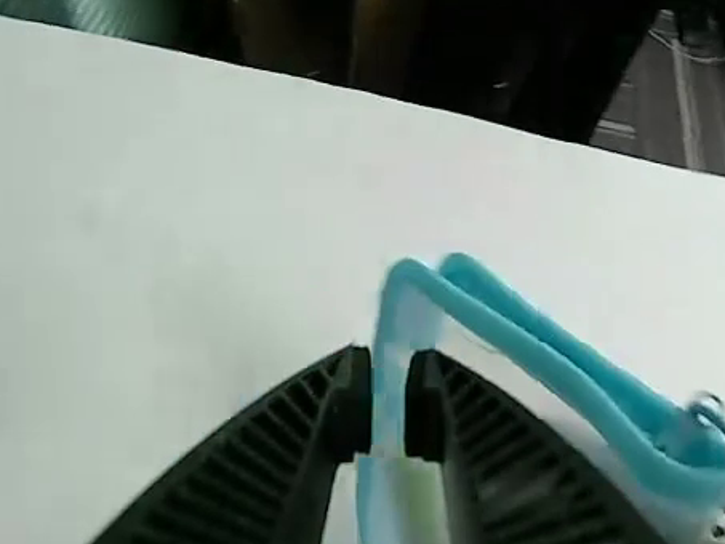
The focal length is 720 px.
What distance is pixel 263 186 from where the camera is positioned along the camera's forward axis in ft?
1.74

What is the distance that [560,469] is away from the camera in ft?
0.32

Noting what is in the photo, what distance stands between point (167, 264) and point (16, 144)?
15.6 cm

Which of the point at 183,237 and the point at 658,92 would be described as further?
the point at 658,92

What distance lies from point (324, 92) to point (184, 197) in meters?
0.15

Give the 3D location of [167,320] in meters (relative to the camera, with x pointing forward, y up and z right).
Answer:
(0.459, -0.030, -0.121)

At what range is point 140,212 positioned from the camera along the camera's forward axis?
0.51m

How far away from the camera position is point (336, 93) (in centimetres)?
59.0

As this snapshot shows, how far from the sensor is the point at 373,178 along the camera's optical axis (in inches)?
21.30

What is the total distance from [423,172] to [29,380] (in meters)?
0.30

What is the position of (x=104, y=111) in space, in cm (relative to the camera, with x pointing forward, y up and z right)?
(56.1, 12.2, -19.4)

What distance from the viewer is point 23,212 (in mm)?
501

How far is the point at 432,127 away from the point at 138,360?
0.29 meters

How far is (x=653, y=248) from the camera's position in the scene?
520 millimetres

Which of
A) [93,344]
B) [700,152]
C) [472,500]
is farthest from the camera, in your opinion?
[700,152]

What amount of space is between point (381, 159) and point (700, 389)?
0.911 feet

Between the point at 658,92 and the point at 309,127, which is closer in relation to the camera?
the point at 309,127

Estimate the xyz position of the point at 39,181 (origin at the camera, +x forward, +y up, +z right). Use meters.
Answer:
(0.517, 0.063, -0.223)

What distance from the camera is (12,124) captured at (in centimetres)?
54.7

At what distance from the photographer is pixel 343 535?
1.255 feet

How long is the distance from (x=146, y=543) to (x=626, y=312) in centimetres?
44.7

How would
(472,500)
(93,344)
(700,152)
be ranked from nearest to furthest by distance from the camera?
(472,500) < (93,344) < (700,152)
